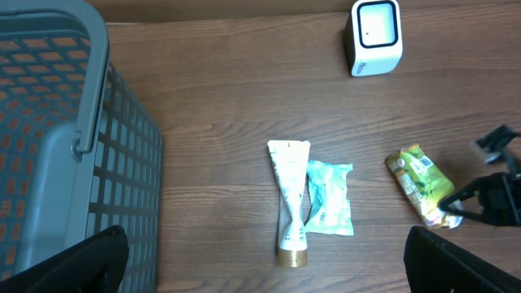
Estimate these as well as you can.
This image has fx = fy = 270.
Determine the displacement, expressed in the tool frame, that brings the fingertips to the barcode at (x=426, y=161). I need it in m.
0.273 right, 0.141 down and 0.312 forward
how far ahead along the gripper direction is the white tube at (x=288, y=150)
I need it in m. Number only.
0.351
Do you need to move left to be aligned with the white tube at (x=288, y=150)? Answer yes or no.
No
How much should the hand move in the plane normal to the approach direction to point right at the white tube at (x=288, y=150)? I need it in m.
0.047 right and 0.141 down
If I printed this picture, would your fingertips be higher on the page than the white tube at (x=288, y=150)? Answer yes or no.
No
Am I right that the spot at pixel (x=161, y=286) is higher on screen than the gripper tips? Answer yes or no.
No
